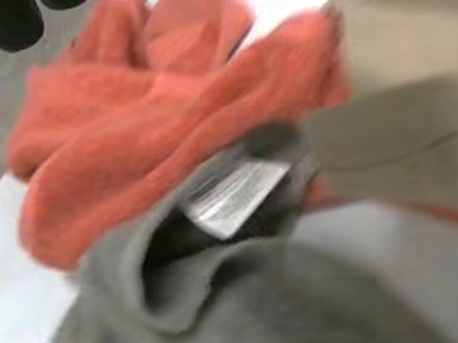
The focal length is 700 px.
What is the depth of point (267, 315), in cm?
30.4
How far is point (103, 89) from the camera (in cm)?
45.7
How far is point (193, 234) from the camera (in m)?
0.34
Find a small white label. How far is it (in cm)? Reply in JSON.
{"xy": [221, 207], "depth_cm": 34.1}
